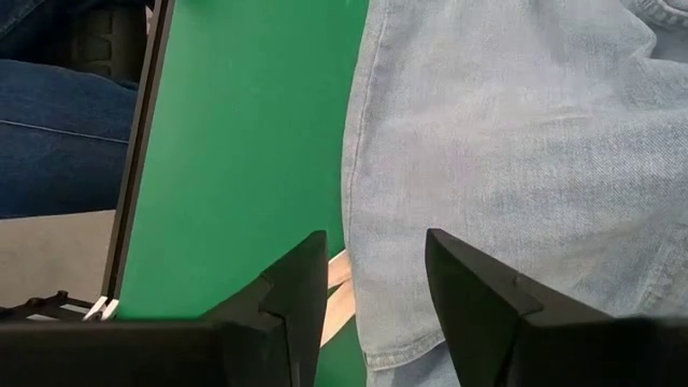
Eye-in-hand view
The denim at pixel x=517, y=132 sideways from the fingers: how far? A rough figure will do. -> right 13 cm
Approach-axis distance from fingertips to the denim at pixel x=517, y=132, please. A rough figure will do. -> about 18 cm
